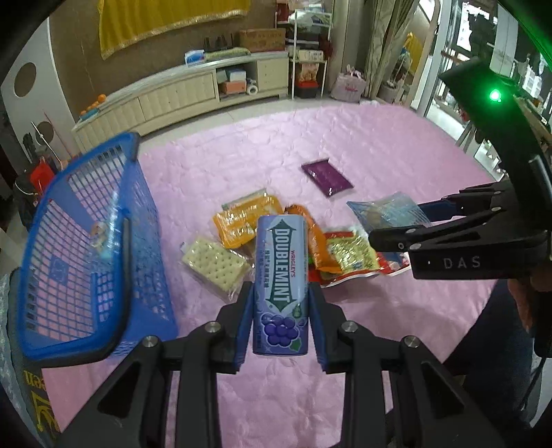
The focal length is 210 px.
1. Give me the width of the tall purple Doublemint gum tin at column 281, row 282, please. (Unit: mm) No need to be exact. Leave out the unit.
27
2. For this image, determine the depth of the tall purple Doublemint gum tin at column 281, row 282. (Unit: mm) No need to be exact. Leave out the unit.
106
